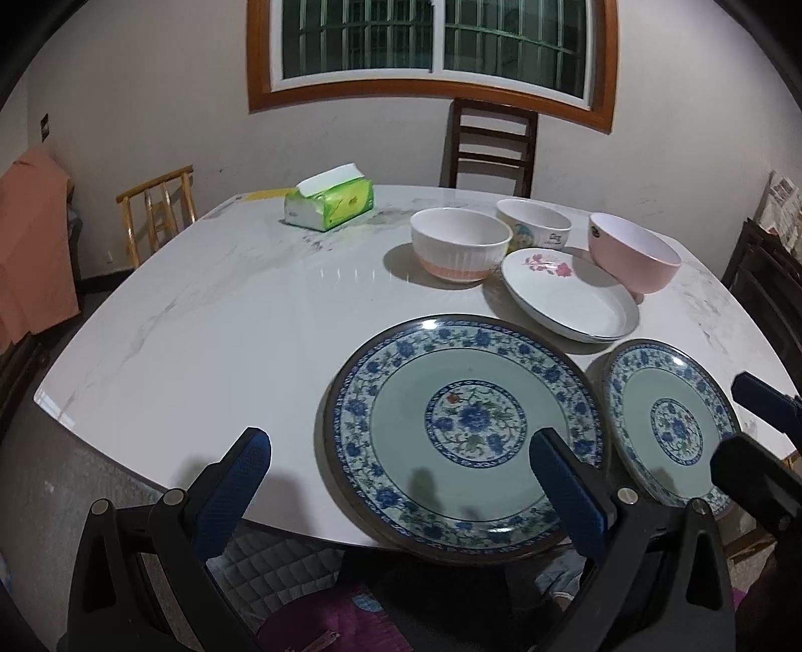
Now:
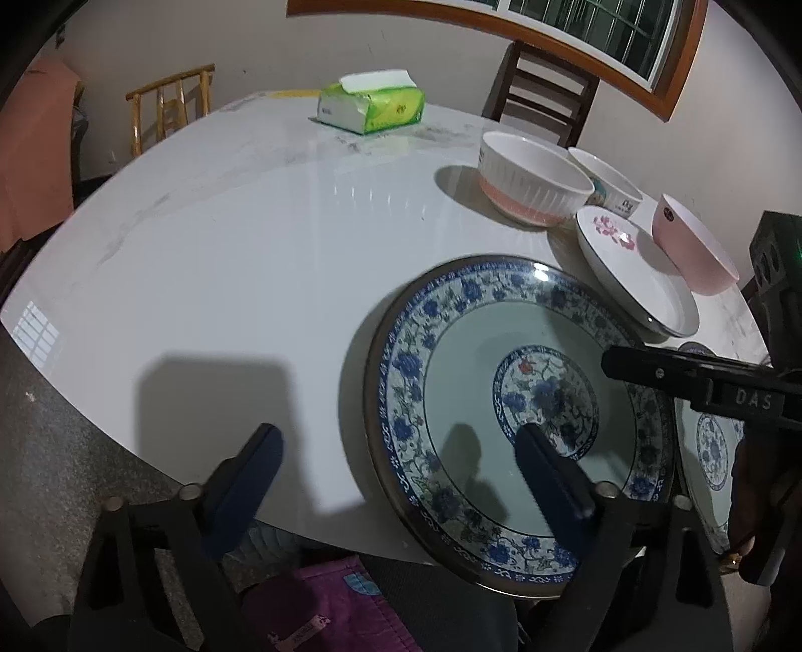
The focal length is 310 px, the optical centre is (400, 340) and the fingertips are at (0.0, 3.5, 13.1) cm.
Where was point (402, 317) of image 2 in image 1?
[350, 376]
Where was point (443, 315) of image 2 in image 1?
[383, 370]
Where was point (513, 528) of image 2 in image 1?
[447, 515]
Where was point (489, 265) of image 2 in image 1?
[419, 327]
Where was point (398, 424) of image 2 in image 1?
[350, 445]
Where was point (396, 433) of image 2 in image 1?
[348, 451]
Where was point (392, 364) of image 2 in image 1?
[344, 408]
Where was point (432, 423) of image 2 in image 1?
[377, 445]
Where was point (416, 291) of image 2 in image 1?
[360, 357]
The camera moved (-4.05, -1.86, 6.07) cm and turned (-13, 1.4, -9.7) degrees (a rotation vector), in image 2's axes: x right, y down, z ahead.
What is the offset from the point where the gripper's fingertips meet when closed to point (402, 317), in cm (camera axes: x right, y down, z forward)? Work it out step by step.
In image 1: (350, 376)
Lens distortion: small
With the camera's turn undone = (350, 376) rotated by (13, -1.4, 9.7) degrees = (343, 296)
Parallax in x = 343 - 402 = -59 px
Pixels from centre = 343 - 400 = -57 px
Depth = (focal length × move right - pixels from centre × move ahead) / parallax = (310 × (-4.05) - (-57) × 6.07) / (-59) = (-1255.5 - (-345.99)) / (-59) = -909.51 / (-59) = 15.4 cm
Right of the camera = (x - centre x) × depth / focal length = (402 - 400) × 15.4 / 310 = 0.1 cm
Down from the camera = (y - centre y) × depth / focal length = (317 - 340) × 15.4 / 310 = -1.1 cm
From the fingertips = (right, down, depth) - fingertips = (0.1, -1.1, 15.4) - (0.0, 3.5, 13.1) = (0.1, -4.6, 2.3) cm
Is that point where the fingertips would close? no
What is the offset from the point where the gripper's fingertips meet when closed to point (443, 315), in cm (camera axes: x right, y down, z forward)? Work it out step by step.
In image 1: (383, 370)
Lens distortion: small
With the camera's turn undone = (383, 370) rotated by (13, -1.4, 9.7) degrees = (376, 296)
Parallax in x = 376 - 443 = -67 px
Pixels from centre = 376 - 400 = -24 px
Depth = (focal length × move right - pixels from centre × move ahead) / parallax = (310 × (-4.05) - (-24) × 6.07) / (-67) = (-1255.5 - (-145.68)) / (-67) = -1109.82 / (-67) = 16.6 cm
Right of the camera = (x - centre x) × depth / focal length = (443 - 400) × 16.6 / 310 = 2.3 cm
Down from the camera = (y - centre y) × depth / focal length = (315 - 340) × 16.6 / 310 = -1.3 cm
From the fingertips = (right, down, depth) - fingertips = (2.3, -1.3, 16.6) - (0.0, 3.5, 13.1) = (2.3, -4.8, 3.5) cm
Is that point where the fingertips would close? no
